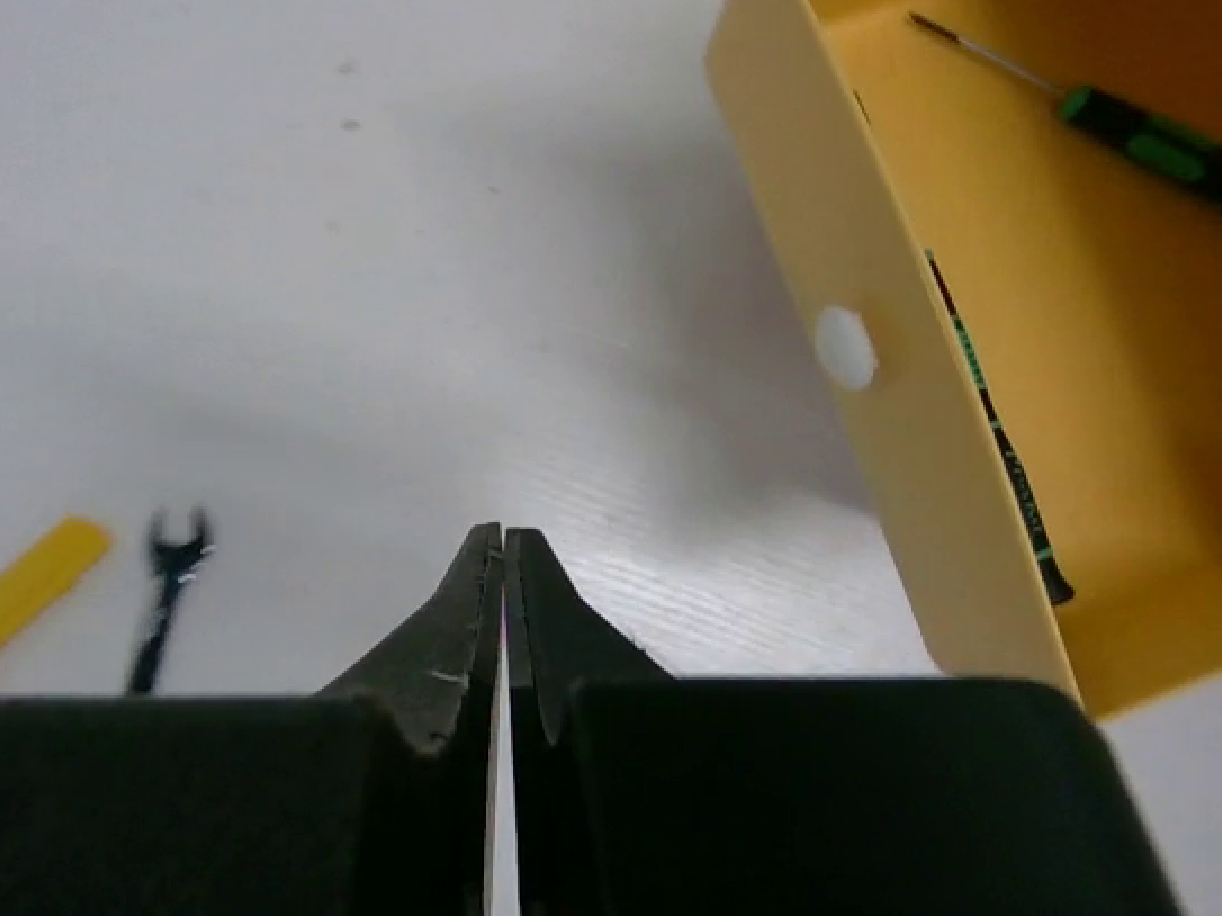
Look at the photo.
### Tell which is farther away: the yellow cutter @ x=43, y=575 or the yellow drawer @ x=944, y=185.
The yellow cutter, it's more distant.

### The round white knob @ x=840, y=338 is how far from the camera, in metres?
Maybe 0.224 metres.

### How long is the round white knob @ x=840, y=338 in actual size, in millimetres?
22 millimetres or so.

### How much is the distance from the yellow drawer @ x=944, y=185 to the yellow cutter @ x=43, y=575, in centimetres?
About 35.9 centimetres, straight-line.

